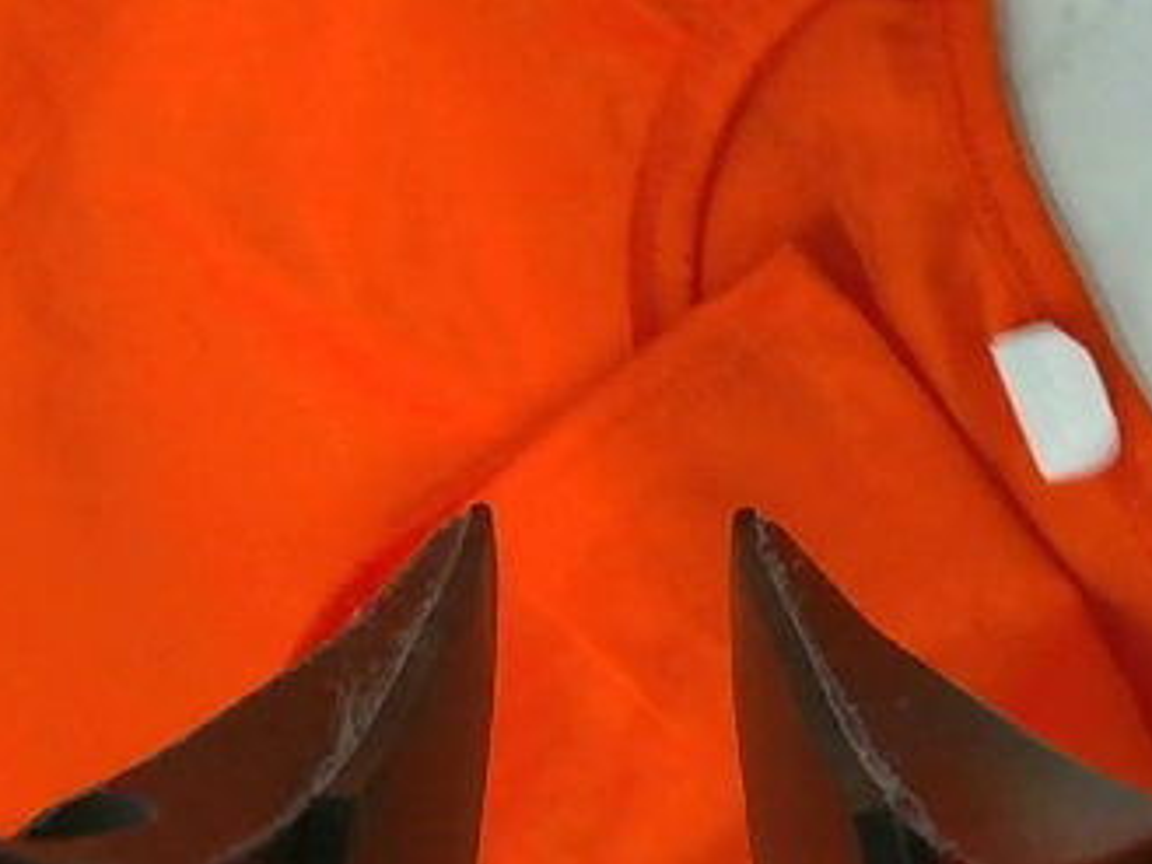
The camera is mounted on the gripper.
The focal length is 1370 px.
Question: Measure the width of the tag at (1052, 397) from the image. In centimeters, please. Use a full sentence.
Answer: The estimated width of the tag at (1052, 397) is 1.6 centimeters.

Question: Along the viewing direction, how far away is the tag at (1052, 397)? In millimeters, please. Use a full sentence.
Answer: The tag at (1052, 397) has a depth from the camera of 244 millimeters.

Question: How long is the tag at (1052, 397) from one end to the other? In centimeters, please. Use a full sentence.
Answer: The real-world length of the tag at (1052, 397) comes to approximately 2.8 centimeters.

